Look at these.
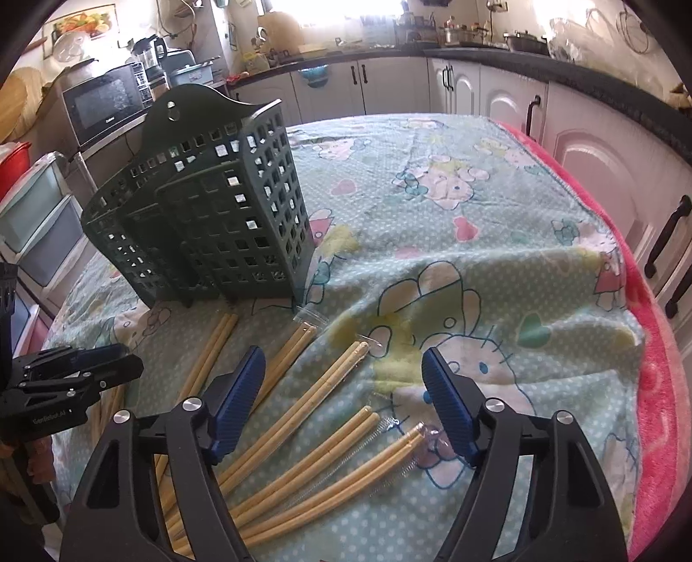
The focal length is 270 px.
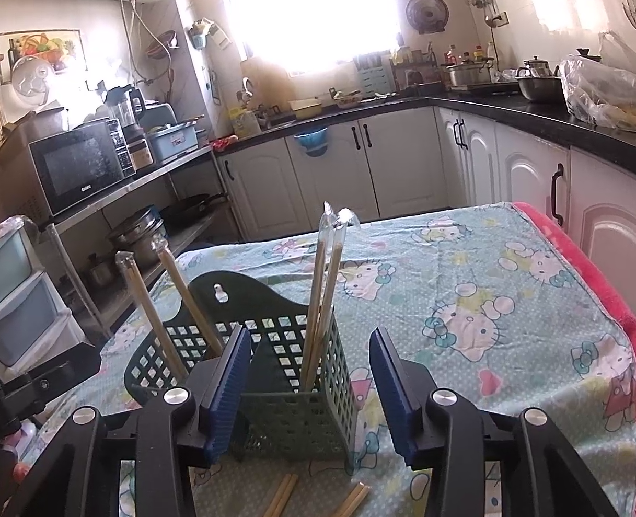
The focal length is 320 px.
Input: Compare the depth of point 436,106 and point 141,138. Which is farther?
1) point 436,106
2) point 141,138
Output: 1
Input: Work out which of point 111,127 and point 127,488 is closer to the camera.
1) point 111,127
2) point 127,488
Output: 2
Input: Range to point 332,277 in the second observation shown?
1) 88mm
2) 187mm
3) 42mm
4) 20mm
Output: 2
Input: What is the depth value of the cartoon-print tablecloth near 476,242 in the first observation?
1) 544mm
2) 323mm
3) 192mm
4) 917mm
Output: 3
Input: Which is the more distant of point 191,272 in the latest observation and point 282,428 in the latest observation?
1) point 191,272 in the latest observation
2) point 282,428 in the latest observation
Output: 1
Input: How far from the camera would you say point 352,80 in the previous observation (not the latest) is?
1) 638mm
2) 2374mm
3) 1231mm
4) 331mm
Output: 3
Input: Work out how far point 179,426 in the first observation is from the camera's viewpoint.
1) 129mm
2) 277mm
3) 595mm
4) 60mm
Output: 4
